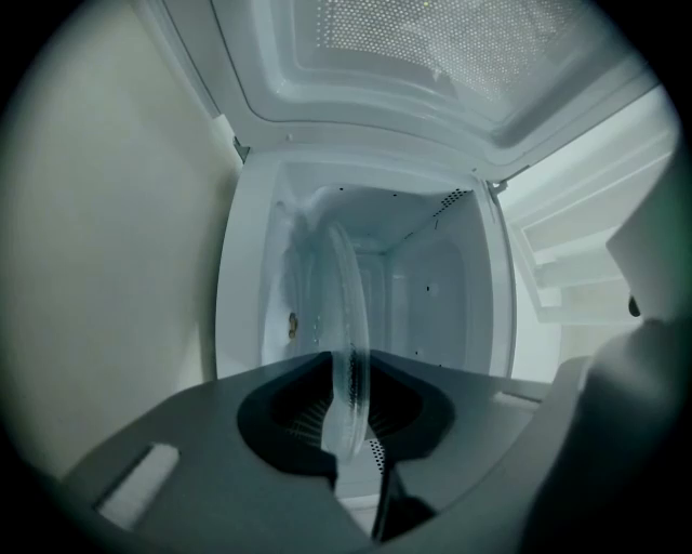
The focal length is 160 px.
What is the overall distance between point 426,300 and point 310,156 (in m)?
0.232

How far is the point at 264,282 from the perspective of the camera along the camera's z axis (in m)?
0.103

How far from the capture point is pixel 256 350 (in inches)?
3.52

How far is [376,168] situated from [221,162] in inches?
4.78

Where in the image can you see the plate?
(344,325)

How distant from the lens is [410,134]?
8.5 centimetres

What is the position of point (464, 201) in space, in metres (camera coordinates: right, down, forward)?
(0.118, -0.071, 0.129)

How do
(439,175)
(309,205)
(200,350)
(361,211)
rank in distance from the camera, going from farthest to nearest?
(361,211) → (309,205) → (439,175) → (200,350)

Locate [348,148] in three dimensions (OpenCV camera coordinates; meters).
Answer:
(0.004, -0.093, 0.102)

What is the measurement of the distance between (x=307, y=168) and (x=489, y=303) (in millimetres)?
182

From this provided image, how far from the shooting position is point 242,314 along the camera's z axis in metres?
0.090

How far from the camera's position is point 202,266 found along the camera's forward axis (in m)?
0.095

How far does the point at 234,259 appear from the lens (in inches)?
3.67

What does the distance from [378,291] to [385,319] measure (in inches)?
2.47

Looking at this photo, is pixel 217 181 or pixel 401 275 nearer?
pixel 217 181

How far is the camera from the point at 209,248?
10.0 centimetres

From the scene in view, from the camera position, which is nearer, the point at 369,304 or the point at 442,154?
the point at 442,154

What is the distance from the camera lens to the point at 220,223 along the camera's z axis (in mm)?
109
